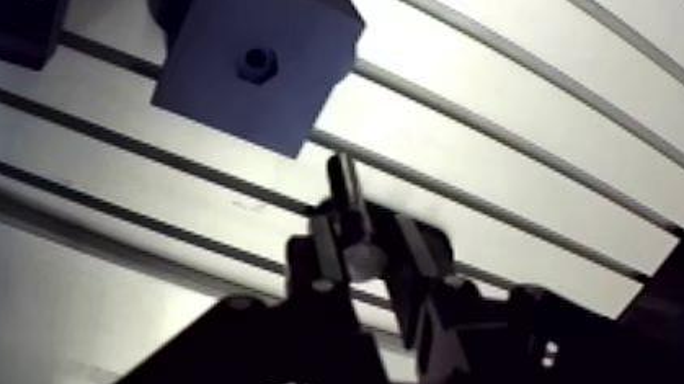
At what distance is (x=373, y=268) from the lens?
0.565 feet

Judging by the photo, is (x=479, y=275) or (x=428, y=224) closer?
(x=428, y=224)

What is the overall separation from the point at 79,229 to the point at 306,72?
0.676ft

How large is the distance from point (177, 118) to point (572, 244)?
0.994 ft

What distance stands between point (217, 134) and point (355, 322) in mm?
258

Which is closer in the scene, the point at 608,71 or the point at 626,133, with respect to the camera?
the point at 608,71

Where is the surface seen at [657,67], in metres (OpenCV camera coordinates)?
(0.215, -0.081, 0.378)

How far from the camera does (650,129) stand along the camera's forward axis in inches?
16.10

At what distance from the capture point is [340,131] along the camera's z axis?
37.3 centimetres

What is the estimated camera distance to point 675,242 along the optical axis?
46.5 centimetres

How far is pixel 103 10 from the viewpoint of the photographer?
314mm

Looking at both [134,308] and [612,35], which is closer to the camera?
[612,35]

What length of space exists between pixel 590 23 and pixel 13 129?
0.36 m

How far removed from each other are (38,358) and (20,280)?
0.267ft

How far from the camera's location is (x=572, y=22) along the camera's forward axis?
0.35 metres

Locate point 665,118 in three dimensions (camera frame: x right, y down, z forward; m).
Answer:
(0.231, -0.050, 0.400)

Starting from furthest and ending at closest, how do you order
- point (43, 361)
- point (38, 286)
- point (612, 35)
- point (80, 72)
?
1. point (43, 361)
2. point (38, 286)
3. point (612, 35)
4. point (80, 72)

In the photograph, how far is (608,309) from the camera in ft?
1.63

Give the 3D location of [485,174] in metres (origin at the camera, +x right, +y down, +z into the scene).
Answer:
(0.094, -0.011, 0.403)

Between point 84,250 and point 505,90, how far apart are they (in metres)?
0.28

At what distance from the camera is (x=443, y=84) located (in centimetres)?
36.5

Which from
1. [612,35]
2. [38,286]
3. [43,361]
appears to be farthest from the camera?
[43,361]

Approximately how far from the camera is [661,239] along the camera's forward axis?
0.46 meters
